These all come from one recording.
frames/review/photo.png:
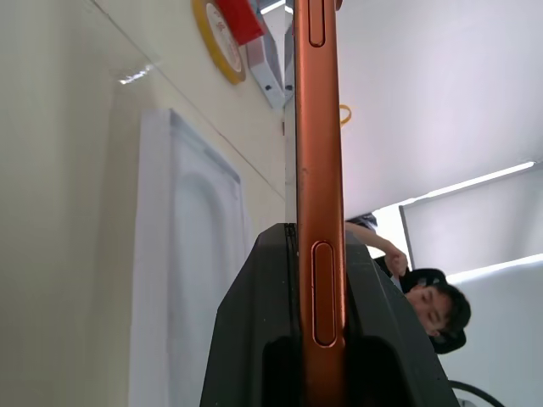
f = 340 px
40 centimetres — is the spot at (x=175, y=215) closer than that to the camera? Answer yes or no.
yes

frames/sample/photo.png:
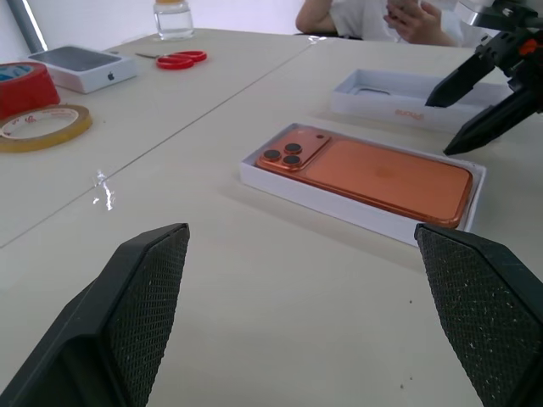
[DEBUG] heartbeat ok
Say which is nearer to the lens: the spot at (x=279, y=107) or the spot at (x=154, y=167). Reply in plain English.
That's the spot at (x=154, y=167).

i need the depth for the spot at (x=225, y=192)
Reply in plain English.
Approximately 27.5 centimetres.

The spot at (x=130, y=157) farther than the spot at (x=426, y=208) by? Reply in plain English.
It's 10.7 centimetres farther away.

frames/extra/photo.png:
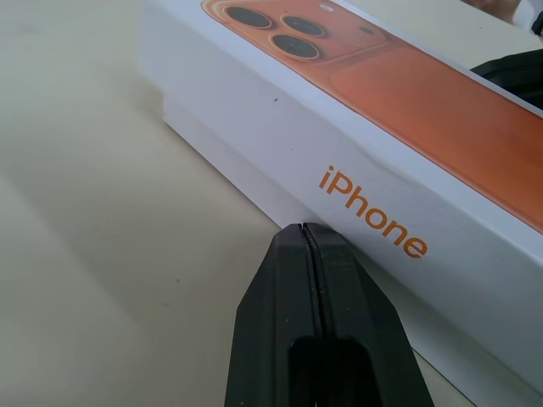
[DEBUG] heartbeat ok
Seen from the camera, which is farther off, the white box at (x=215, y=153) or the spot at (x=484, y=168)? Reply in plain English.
The more distant is the white box at (x=215, y=153).

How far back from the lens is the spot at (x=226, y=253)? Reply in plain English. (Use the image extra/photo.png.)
Depth: 10.4 centimetres.

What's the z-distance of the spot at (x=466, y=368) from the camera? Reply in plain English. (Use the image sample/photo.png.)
Looks like 7.9 centimetres.

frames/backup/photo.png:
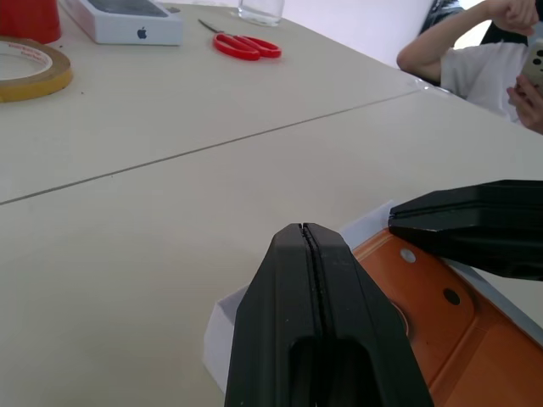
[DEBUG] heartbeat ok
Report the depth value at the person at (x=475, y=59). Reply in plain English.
About 88.6 centimetres.

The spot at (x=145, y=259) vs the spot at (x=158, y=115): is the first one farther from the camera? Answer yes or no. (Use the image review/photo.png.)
no

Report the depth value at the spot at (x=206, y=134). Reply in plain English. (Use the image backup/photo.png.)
About 24.5 centimetres from the camera.

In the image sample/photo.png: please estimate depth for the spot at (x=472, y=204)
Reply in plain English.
22.5 centimetres or so.

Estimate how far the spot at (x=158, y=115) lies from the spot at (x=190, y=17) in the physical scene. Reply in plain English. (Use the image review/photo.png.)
approx 18.3 centimetres

